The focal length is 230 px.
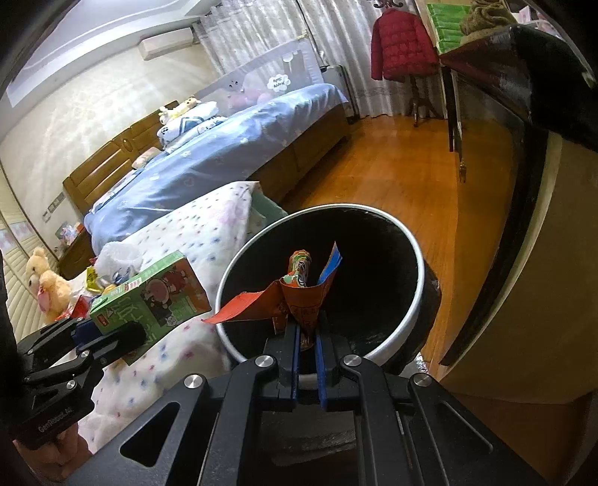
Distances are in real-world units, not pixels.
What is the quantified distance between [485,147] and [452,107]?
2.960 ft

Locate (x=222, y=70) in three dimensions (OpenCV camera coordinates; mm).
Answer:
(-1137, -2594, 2283)

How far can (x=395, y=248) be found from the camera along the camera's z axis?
0.222 metres

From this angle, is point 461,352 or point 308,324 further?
point 461,352

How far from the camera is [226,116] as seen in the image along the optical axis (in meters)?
2.064

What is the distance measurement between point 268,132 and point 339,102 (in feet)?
2.753

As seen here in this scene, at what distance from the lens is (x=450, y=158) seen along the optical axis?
1.091 m

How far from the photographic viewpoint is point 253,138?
0.889m

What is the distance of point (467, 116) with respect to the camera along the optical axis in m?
0.252

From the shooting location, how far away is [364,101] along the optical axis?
1.943m

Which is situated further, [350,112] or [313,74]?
[350,112]

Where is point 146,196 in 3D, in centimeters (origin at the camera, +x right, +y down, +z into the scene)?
(-51.2, -19.7, 60.6)

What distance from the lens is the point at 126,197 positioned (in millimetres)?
598

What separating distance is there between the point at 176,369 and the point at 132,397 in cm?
6.8

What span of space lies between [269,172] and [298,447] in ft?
3.410

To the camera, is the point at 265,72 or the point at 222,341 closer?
the point at 222,341

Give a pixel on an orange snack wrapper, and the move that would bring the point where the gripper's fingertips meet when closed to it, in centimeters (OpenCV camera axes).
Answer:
[295,295], offset (-0.4, -2.0, -3.2)

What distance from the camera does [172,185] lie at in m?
0.658
